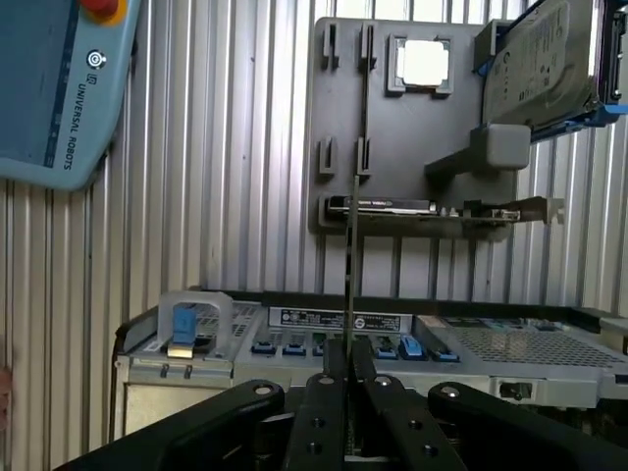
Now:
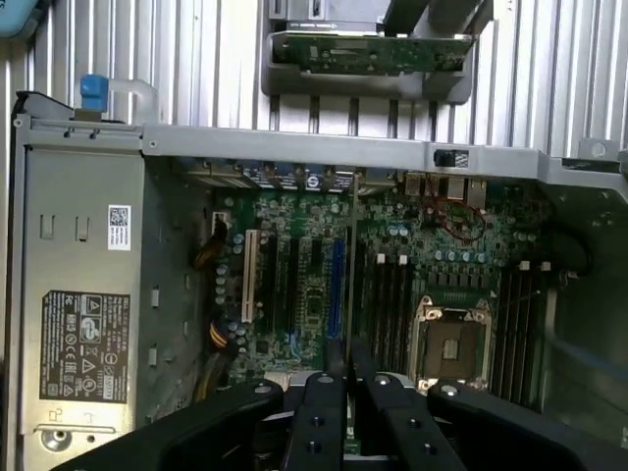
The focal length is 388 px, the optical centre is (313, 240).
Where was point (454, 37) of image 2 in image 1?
[502, 215]
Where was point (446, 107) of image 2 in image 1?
[485, 245]
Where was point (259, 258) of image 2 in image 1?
hidden
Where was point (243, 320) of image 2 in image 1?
hidden
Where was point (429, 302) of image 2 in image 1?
hidden
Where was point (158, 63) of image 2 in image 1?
[209, 206]
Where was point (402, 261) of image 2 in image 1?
hidden
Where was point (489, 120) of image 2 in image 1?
[525, 255]
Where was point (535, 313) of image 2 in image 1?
hidden
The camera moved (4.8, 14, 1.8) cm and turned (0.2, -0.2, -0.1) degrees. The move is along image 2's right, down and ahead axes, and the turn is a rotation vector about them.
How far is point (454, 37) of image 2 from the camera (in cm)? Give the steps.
Match in image 1: (502, 215)
Lens distortion: small
With the camera's turn undone = (502, 215) rotated by (-0.2, 0.2, 0.1) degrees = (504, 217)
Parallax in y = 217 - 37 = 180 px
Pixels from centre = 217 - 240 = -23 px
Depth = (focal length × move down - pixels from centre × move ahead) / parallax = (388 × 14 - (-23) × 1.8) / 180 = (5432 - (-41.4)) / 180 = 5473.4 / 180 = 30.4 cm
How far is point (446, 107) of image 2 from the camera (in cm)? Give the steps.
Match in image 1: (485, 245)
Lens distortion: small
With the camera's turn undone = (485, 245) rotated by (-0.2, 0.2, 0.1) degrees = (487, 247)
Parallax in y = 247 - 107 = 140 px
Pixels from centre = 247 - 240 = 7 px
Depth = (focal length × move down - pixels from centre × move ahead) / parallax = (388 × 14 - 7 × 1.8) / 140 = (5432 - 12.6) / 140 = 5419.4 / 140 = 38.7 cm
